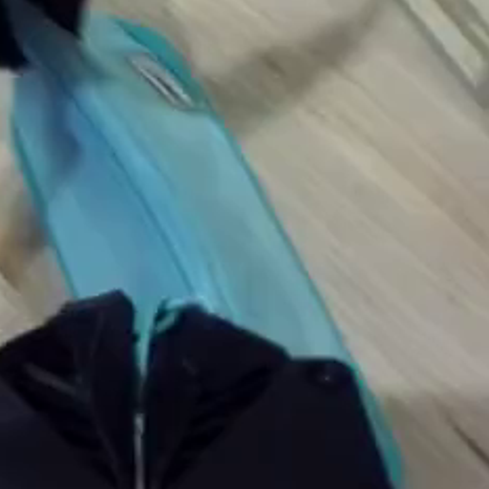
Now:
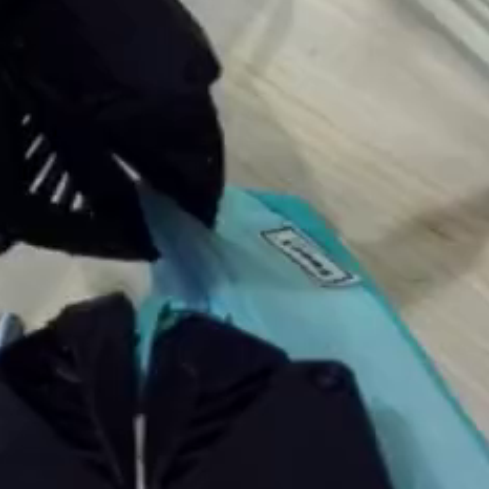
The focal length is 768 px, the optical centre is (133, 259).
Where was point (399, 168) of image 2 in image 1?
[243, 2]
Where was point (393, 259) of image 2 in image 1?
[231, 87]
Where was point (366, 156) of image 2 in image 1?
out of view
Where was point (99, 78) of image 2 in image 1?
out of view
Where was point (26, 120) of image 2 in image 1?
out of view
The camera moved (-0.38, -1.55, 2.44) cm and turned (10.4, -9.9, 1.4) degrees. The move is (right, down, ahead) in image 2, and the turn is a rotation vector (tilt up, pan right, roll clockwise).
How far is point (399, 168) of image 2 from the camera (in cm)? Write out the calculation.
In image 1: (243, 2)
Lens distortion: small
Corrected for the turn = (243, 2) rotated by (-10.4, 9.9, -1.4) degrees = (371, 139)
Disparity in y = 139 - 168 = -29 px
Pixels from centre = 139 - 259 = -120 px
Depth = (focal length · move down - pixels from centre · move ahead) / disparity = (768 · (-1.55) - (-120) · 2.44) / (-29) = (-1190.4 - (-292.8)) / (-29) = -897.6 / (-29) = 31.0 cm
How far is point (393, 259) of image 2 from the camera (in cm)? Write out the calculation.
In image 1: (231, 87)
Lens distortion: small
Corrected for the turn = (231, 87) rotated by (-10.4, 9.9, -1.4) degrees = (364, 222)
Disparity in y = 222 - 259 = -37 px
Pixels from centre = 222 - 259 = -37 px
Depth = (focal length · move down - pixels from centre · move ahead) / disparity = (768 · (-1.55) - (-37) · 2.44) / (-37) = (-1190.4 - (-90.28)) / (-37) = -1100.12 / (-37) = 29.7 cm
